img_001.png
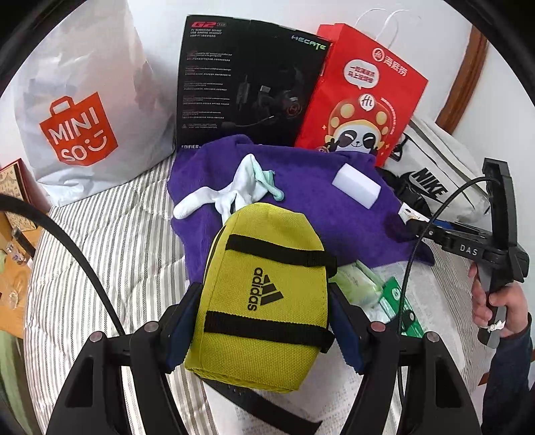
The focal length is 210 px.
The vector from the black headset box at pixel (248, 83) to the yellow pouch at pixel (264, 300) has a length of 28.6 cm.
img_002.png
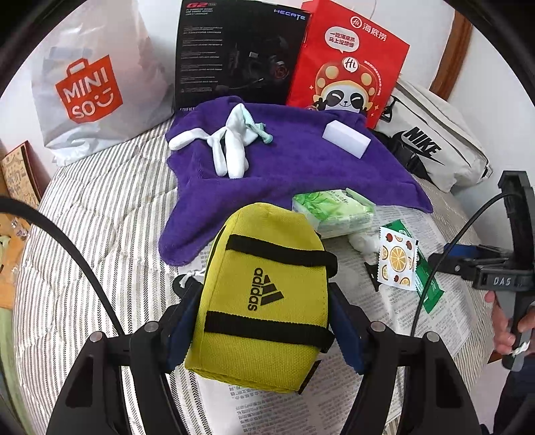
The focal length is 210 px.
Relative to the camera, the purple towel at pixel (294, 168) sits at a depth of 26.1 cm.
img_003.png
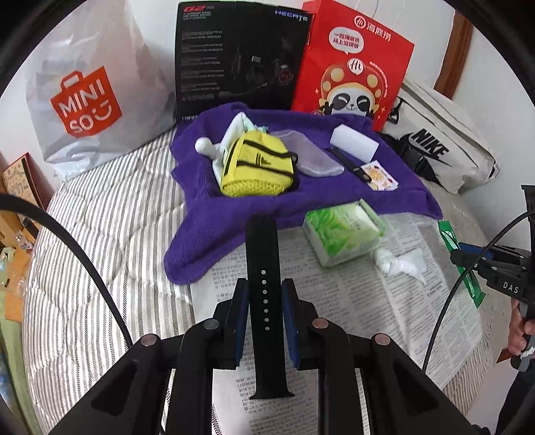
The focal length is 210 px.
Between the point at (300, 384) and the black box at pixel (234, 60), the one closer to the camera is the point at (300, 384).
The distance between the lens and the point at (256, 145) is 22.0 cm.
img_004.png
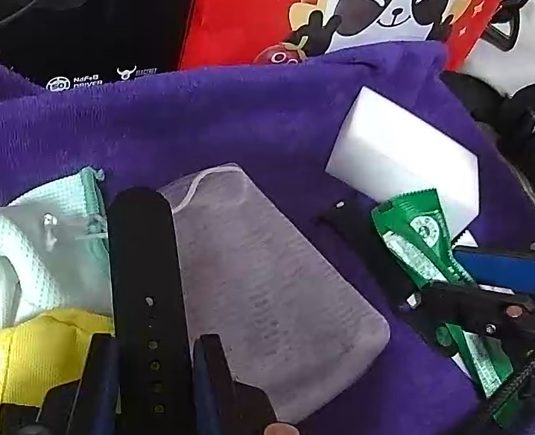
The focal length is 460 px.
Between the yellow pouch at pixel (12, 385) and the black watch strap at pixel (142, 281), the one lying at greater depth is the black watch strap.
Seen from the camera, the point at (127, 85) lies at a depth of 18.0 cm.
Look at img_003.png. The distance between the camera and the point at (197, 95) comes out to 26.9 cm.
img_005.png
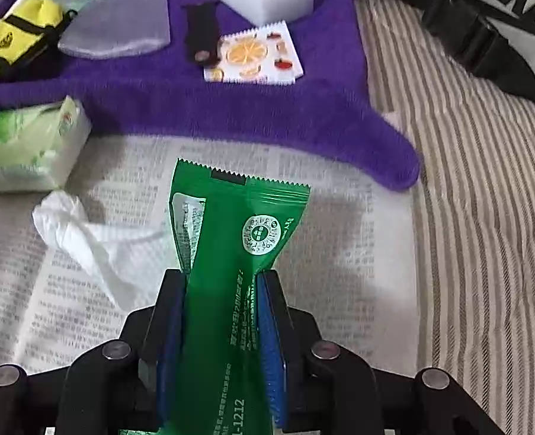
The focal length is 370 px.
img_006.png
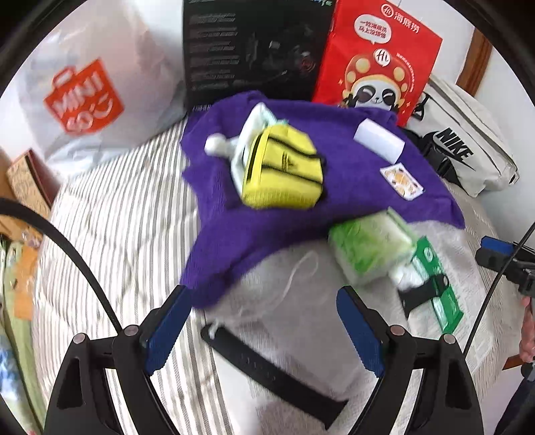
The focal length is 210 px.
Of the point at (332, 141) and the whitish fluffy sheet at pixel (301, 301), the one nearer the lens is the whitish fluffy sheet at pixel (301, 301).
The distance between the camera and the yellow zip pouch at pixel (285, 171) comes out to 17.2 cm.
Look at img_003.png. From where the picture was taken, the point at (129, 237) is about 18.0 cm away.
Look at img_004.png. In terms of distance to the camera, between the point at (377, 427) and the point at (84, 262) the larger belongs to the point at (377, 427).
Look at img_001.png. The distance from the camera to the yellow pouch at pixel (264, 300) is 9.4 cm.
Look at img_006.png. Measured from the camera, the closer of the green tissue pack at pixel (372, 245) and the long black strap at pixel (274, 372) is the long black strap.
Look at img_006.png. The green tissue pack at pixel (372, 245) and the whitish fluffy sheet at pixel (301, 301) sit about 7.6 cm from each other.
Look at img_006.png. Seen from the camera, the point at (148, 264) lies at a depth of 16.4 cm.
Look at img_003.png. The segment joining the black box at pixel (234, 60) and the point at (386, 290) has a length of 37.6 cm.
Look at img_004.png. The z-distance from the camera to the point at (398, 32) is 25.7 cm.
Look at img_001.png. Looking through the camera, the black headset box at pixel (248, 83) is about 23.8 cm away.
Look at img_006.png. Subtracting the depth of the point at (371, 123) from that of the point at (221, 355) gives -14.4 cm.
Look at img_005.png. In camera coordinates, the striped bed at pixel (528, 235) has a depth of 18.2 cm.
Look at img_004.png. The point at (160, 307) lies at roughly 12.5 cm from the camera.
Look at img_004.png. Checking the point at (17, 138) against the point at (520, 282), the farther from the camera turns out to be the point at (520, 282).
